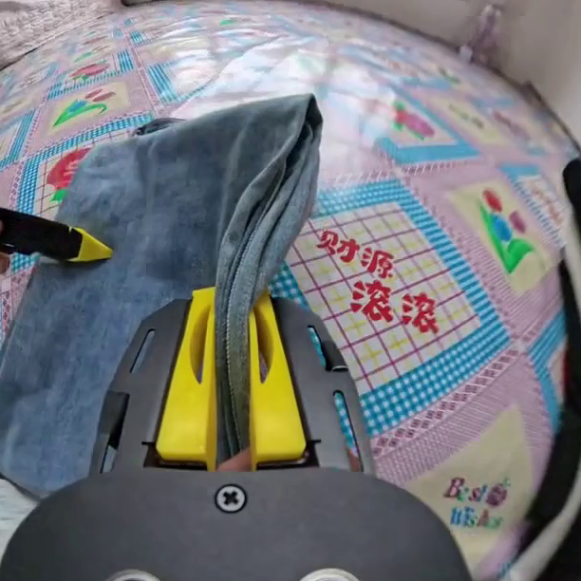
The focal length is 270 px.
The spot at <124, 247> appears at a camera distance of 8.3 in.
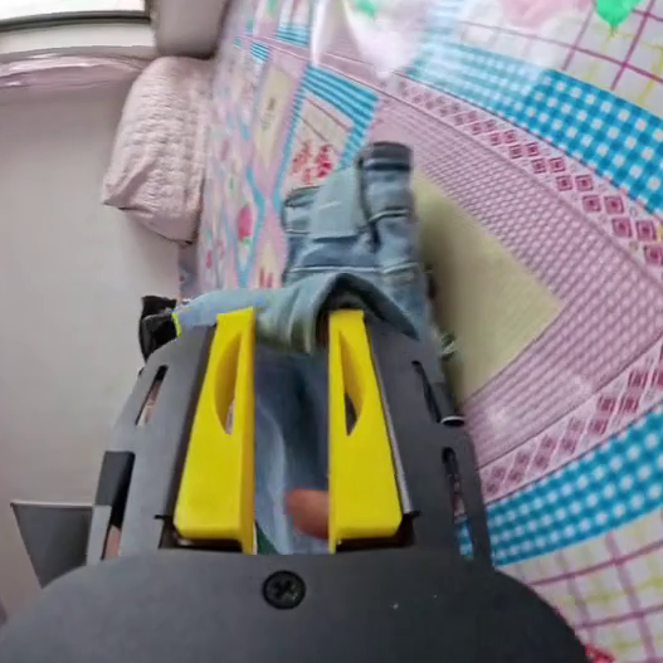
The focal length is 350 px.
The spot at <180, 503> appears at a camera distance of 2.4 in.
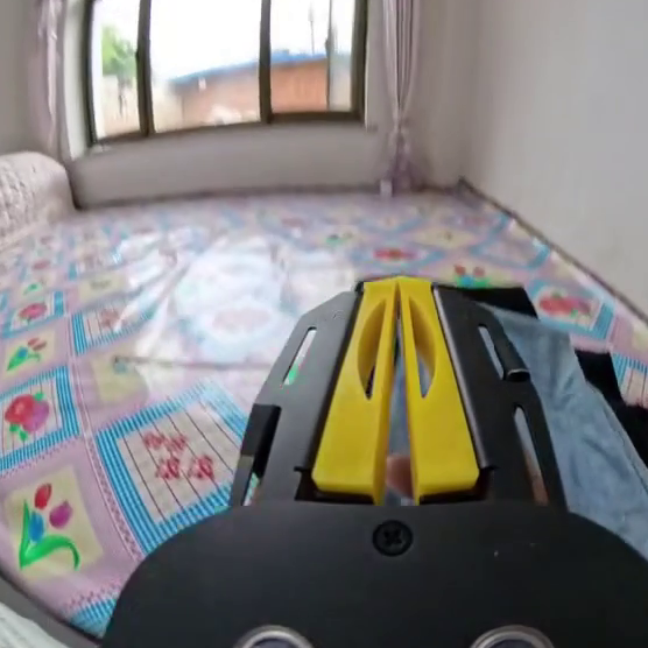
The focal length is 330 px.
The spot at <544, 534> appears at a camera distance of 1.6 in.
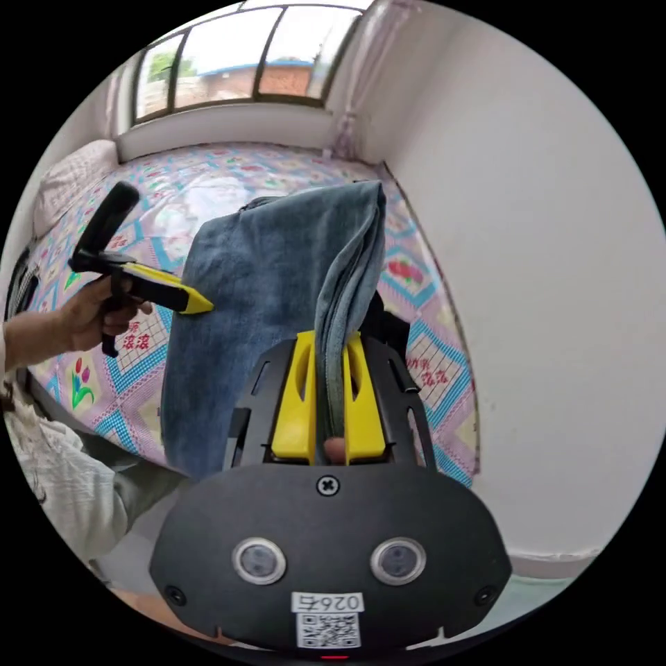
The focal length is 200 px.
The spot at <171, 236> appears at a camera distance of 19.7 in.
